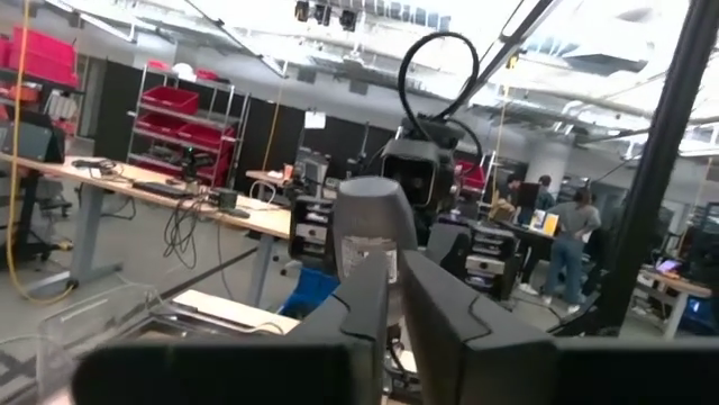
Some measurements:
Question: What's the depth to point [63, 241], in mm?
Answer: 2716 millimeters.

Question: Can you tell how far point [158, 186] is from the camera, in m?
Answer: 2.117 meters.

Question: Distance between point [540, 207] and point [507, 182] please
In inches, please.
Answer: 31.0 inches.

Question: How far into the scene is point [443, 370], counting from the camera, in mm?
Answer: 69 millimeters.

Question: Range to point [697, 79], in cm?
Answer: 52.1 centimeters.

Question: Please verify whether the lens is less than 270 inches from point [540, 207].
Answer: Yes.

